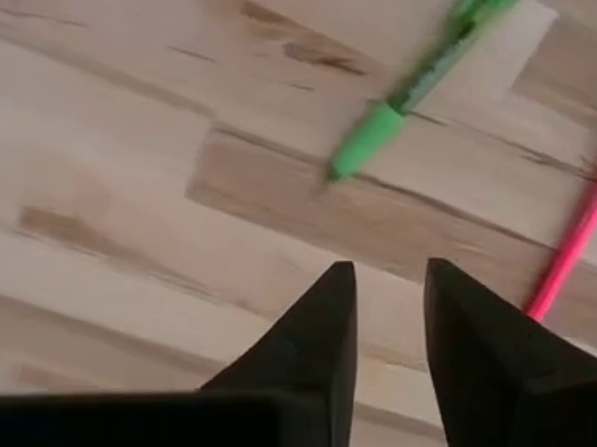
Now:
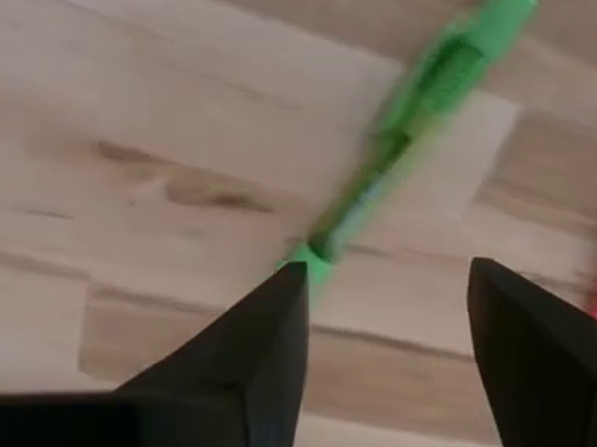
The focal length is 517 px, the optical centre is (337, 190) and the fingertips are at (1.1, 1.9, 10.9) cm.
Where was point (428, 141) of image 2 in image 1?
[486, 32]
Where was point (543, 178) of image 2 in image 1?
[566, 74]
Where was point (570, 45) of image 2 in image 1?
out of view
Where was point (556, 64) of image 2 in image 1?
out of view
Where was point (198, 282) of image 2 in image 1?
[296, 127]
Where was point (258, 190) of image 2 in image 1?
[357, 56]
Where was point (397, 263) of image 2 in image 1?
[450, 132]
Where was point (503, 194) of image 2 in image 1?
[536, 83]
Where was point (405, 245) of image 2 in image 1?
[457, 118]
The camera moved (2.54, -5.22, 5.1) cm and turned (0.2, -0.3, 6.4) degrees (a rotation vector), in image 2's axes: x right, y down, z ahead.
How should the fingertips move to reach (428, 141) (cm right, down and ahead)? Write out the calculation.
Same point in image 1: (486, 32)
Lens distortion: small
With the camera's turn undone = (486, 32) rotated by (-0.2, 0.3, -6.4) degrees = (470, 18)
Disparity in y = 18 - 141 = -123 px
Pixels from centre = 18 - 190 = -172 px
Depth = (focal length * move down - pixels from centre * move ahead) / disparity = (517 * (-5.22) - (-172) * 5.1) / (-123) = (-2698.74 - (-877.2)) / (-123) = -1821.54 / (-123) = 14.8 cm
Right of the camera = (x - centre x) * depth / focal length = (428 - 337) * 14.8 / 517 = 2.6 cm
Down from the camera = (y - centre y) * depth / focal length = (141 - 190) * 14.8 / 517 = -1.4 cm
Offset = (right, down, depth) - fingertips = (2.6, -1.4, 14.8) - (1.1, 1.9, 10.9) = (1.5, -3.3, 3.9) cm
Between the fingers? no
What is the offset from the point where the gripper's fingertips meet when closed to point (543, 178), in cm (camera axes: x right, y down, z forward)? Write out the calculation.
Same point in image 1: (566, 74)
Lens distortion: small
With the camera's turn undone = (566, 74) rotated by (-0.2, 0.3, -6.4) degrees = (555, 51)
Disparity in y = 51 - 178 = -127 px
Pixels from centre = 51 - 190 = -139 px
Depth = (focal length * move down - pixels from centre * move ahead) / disparity = (517 * (-5.22) - (-139) * 5.1) / (-127) = (-2698.74 - (-708.9)) / (-127) = -1989.84 / (-127) = 15.7 cm
Right of the camera = (x - centre x) * depth / focal length = (543 - 337) * 15.7 / 517 = 6.3 cm
Down from the camera = (y - centre y) * depth / focal length = (178 - 190) * 15.7 / 517 = -0.4 cm
Offset = (right, down, depth) - fingertips = (6.3, -0.4, 15.7) - (1.1, 1.9, 10.9) = (5.2, -2.3, 4.8) cm
Between the fingers? no
